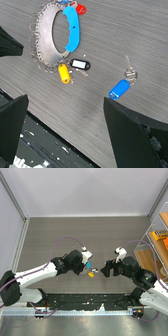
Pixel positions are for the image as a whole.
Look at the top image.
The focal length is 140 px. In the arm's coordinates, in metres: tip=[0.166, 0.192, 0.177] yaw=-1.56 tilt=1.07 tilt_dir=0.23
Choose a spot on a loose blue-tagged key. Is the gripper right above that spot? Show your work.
Loose blue-tagged key: at (119, 89)
Going straight down, the gripper lands at: (94, 102)
Error right in the image ≈ 0.053 m
Error up in the image ≈ 0.025 m
Image right, in the arm's axes = (cos(yaw), sin(yaw)) = (cos(-1.56), sin(-1.56)) = (0.011, -1.000)
Image up, in the arm's axes = (-sin(yaw), cos(yaw)) = (1.000, 0.011)
Move = error right · image right + error up · image up = 0.053 · (0.011, -1.000) + 0.025 · (1.000, 0.011) = (0.026, -0.053) m
Goal = tip + move = (0.166, 0.192) + (0.026, -0.053) = (0.192, 0.139) m
Distance to move = √(0.026² + (-0.053)²) = 0.059 m
Lined up (within 0.02 m)? 0.059 ≥ 0.02, so no
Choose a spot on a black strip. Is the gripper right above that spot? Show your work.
Black strip: at (42, 140)
Going straight down, the gripper lands at: (94, 102)
Error right in the image ≈ -0.127 m
Error up in the image ≈ -0.092 m
Image right, in the arm's axes = (cos(yaw), sin(yaw)) = (cos(-1.56), sin(-1.56)) = (0.011, -1.000)
Image up, in the arm's axes = (-sin(yaw), cos(yaw)) = (1.000, 0.011)
Move = error right · image right + error up · image up = -0.127 · (0.011, -1.000) + (-0.092) · (1.000, 0.011) = (-0.093, 0.126) m
Goal = tip + move = (0.166, 0.192) + (-0.093, 0.126) = (0.073, 0.318) m
Distance to move = √((-0.093)² + 0.126²) = 0.157 m
Lined up (within 0.02 m)? 0.157 ≥ 0.02, so no
